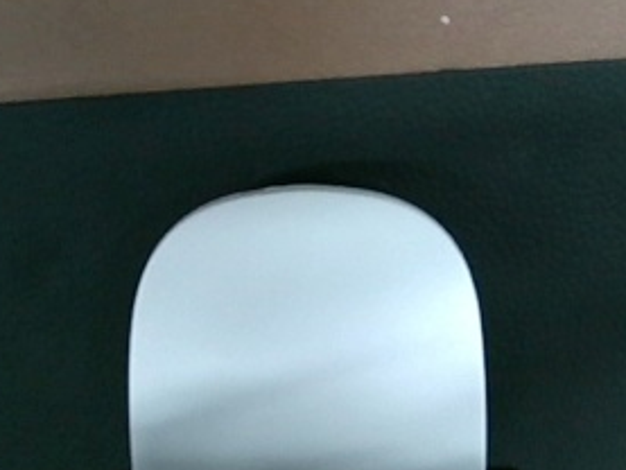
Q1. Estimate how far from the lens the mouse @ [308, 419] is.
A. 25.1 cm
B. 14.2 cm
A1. B.

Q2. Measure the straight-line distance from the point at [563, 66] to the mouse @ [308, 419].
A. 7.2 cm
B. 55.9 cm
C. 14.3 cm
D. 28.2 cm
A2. A.

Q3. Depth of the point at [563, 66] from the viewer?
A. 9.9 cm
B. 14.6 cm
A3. B.

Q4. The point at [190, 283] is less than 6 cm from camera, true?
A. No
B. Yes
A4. A.

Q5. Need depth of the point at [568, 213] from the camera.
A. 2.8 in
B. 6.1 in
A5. B.

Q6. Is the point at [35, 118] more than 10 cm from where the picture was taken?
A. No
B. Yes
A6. B.

